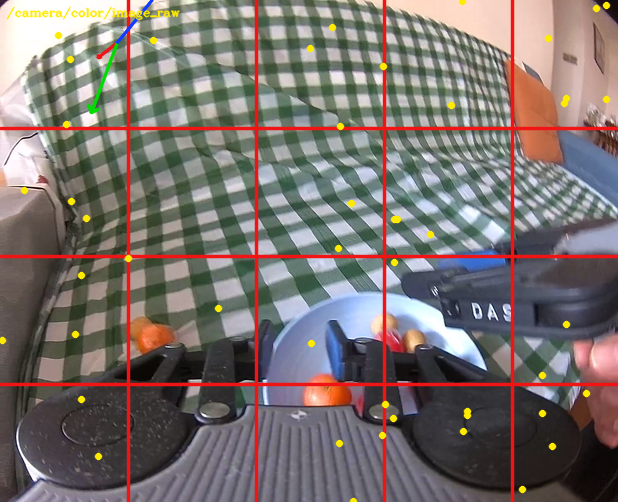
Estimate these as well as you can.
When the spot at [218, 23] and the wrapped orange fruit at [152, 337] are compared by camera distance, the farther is the spot at [218, 23].
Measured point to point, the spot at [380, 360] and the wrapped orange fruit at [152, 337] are 9 inches apart.
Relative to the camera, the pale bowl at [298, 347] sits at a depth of 10 inches.
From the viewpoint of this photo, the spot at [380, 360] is 3 inches away.
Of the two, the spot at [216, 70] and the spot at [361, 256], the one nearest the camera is the spot at [361, 256].
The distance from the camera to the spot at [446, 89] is 25 inches.
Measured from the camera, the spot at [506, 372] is 9 inches away.
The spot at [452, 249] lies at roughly 15 inches from the camera.
